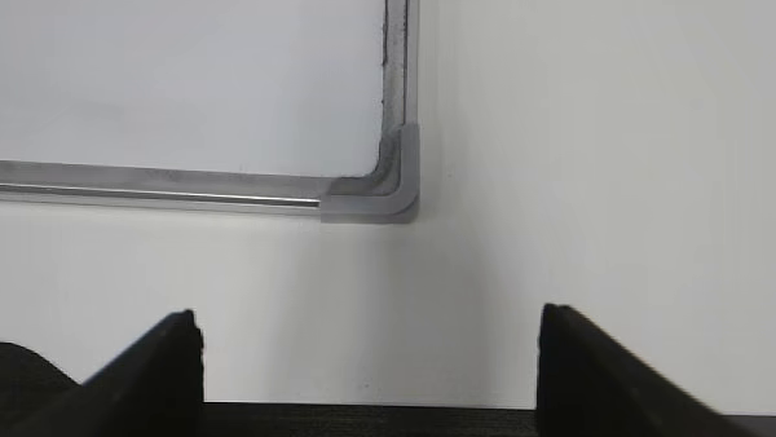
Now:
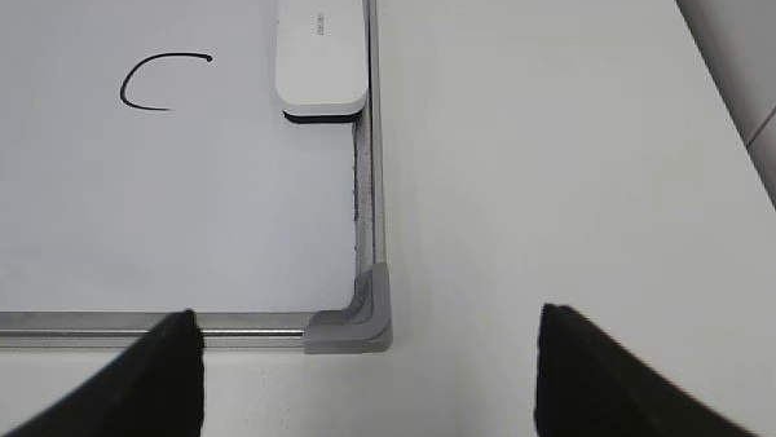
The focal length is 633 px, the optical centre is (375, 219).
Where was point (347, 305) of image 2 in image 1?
[370, 172]
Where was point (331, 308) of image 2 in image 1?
[353, 173]
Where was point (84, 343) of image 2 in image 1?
[74, 199]
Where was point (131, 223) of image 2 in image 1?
[117, 55]
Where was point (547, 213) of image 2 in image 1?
[613, 65]
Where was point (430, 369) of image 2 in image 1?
[459, 247]
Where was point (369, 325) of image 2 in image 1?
[394, 198]
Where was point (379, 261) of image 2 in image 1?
[410, 121]
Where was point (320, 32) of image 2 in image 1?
out of view
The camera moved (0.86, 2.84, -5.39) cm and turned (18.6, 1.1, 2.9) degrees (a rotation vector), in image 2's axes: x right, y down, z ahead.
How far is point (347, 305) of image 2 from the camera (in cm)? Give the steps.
Same point in image 1: (370, 172)
Lens distortion: small
With the camera's turn undone = (370, 172) rotated by (-18.6, -1.1, -2.9) degrees = (360, 382)
Disparity in y = 382 - 305 = 77 px
Pixels from centre = 382 - 219 = 163 px
Depth = (focal length * move down - pixels from centre * move ahead) / disparity = (633 * 2.84 - 163 * (-5.39)) / 77 = (1797.72 - (-878.57)) / 77 = 2676.29 / 77 = 34.8 cm
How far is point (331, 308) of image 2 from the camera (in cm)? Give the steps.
Same point in image 1: (353, 173)
Lens distortion: small
With the camera's turn undone = (353, 173) rotated by (-18.6, -1.1, -2.9) degrees = (343, 384)
Disparity in y = 384 - 308 = 76 px
Pixels from centre = 384 - 219 = 165 px
Depth = (focal length * move down - pixels from centre * move ahead) / disparity = (633 * 2.84 - 165 * (-5.39)) / 76 = (1797.72 - (-889.35)) / 76 = 2687.07 / 76 = 35.4 cm
